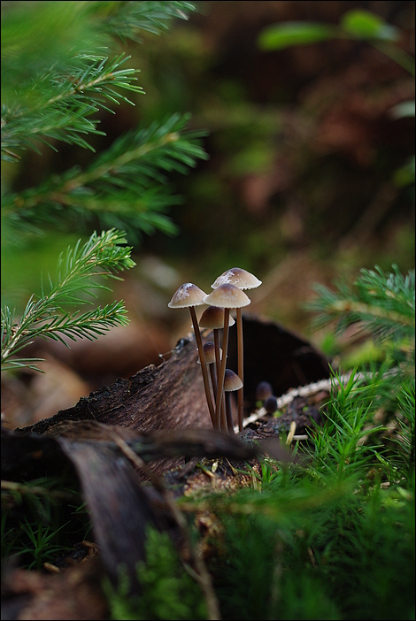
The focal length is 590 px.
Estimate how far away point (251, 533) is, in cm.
16.2
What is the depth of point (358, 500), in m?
0.178
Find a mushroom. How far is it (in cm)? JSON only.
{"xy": [241, 283], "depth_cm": 22.2}
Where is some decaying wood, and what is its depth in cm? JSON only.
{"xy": [184, 382], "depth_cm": 26.0}
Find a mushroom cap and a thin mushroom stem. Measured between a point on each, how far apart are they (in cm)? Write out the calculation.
Mushroom cap: at (237, 279), depth ≈ 22.3 cm
Thin mushroom stem: at (222, 368), depth ≈ 22.4 cm
Offset in the image plane ≈ 3.4 cm
Depth offset = 22.4 - 22.3 = 0.1 cm
Total distance = √(offset in the image plane² + depth offset²) = √(3.4² + 0.1²) = 3.4 cm
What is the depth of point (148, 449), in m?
0.168
